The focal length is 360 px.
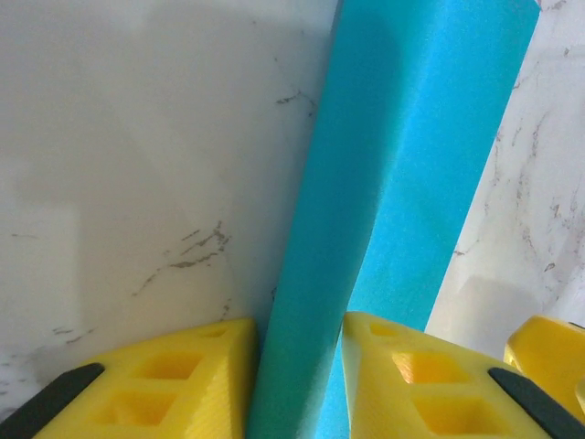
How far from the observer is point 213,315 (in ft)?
0.271

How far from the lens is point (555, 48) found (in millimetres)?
138

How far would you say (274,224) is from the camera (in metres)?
0.085

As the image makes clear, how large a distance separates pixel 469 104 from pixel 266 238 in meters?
0.081

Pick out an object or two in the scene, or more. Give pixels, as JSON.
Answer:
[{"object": "paper", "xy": [384, 183]}]

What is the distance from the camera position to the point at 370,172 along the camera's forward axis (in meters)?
0.082

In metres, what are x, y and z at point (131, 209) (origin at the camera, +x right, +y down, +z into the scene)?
(-0.029, -0.001, 0.065)

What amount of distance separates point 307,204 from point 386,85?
3.2 centimetres

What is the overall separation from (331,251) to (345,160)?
0.83 inches

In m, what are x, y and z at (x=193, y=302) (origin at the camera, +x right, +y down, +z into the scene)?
(-0.022, 0.019, 0.079)

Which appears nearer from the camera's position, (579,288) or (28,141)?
(28,141)

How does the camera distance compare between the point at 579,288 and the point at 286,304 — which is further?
the point at 579,288

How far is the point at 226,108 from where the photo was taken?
7.0 cm

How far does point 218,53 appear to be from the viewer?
6.6cm

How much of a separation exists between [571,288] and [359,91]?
274 mm

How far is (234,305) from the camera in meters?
0.085

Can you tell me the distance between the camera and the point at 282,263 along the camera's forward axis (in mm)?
86
